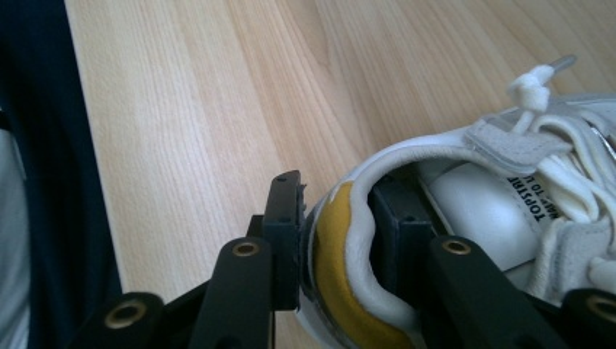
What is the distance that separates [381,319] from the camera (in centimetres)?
6.9

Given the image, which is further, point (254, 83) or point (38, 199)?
point (38, 199)

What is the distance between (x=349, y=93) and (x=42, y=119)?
198mm

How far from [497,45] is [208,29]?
156 millimetres

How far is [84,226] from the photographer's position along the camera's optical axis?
20.1 centimetres

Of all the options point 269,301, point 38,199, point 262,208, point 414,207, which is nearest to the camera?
point 269,301

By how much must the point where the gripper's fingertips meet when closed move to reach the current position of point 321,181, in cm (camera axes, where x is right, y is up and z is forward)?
(-0.2, 0.3, 3.6)

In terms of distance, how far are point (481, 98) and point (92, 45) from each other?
207 mm

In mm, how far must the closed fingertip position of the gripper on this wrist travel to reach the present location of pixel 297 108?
63

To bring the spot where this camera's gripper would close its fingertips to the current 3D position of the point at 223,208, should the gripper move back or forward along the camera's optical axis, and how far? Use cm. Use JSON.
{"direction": "forward", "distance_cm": 3.3}

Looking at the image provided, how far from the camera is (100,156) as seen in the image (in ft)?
0.50

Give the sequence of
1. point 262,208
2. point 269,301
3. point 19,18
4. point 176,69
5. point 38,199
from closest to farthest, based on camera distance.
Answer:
point 269,301
point 262,208
point 176,69
point 38,199
point 19,18

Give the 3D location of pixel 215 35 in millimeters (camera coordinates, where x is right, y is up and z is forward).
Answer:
(-50, 75, 171)

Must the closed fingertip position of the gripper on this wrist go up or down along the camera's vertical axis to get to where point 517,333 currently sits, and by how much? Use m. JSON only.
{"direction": "down", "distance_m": 0.017}

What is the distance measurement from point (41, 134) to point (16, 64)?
0.05 metres

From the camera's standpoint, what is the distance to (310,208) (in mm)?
143

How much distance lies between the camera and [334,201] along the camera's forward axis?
85mm

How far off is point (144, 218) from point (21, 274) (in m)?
0.11

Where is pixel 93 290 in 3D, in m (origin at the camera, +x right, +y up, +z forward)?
(-0.134, -0.073, 0.197)

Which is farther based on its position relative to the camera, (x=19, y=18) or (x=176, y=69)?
(x=19, y=18)

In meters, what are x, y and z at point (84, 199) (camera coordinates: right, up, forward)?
(-0.144, -0.017, 0.203)

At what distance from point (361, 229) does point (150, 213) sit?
10.9 centimetres

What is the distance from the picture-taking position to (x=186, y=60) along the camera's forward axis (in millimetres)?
167

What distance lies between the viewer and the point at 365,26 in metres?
0.17

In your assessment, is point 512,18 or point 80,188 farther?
point 80,188

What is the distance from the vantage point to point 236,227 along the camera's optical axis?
143 mm

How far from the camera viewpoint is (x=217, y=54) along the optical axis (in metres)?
0.17
